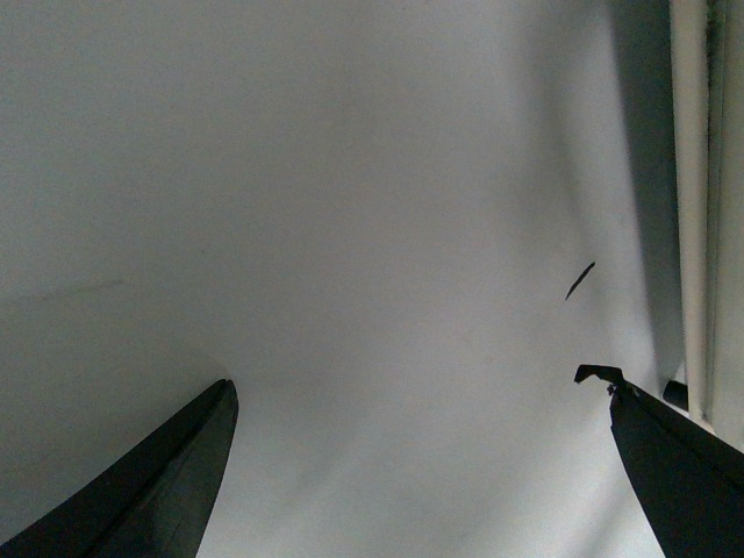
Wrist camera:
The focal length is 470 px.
Fingertips to the point at 692,176, what's the distance?
Answer:
4.8 inches
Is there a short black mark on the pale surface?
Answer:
Yes, there is.
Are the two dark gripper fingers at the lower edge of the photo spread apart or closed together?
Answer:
The two gripper fingers are spread apart.
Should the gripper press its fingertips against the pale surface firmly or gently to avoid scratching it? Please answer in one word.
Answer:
Gently
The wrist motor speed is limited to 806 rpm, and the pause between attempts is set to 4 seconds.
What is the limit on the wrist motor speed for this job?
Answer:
The wrist motor speed is limited to 806 rpm.
